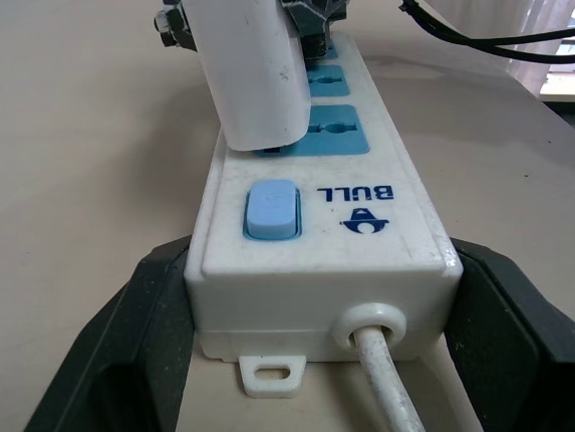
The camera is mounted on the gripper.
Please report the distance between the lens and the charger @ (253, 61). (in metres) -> 0.092 m
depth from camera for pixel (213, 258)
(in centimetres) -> 8.2 cm
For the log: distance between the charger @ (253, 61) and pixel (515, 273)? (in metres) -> 0.072 m
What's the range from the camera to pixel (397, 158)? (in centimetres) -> 11.2 cm
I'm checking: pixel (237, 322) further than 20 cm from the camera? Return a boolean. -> False
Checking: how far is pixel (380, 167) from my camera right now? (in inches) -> 4.2 in
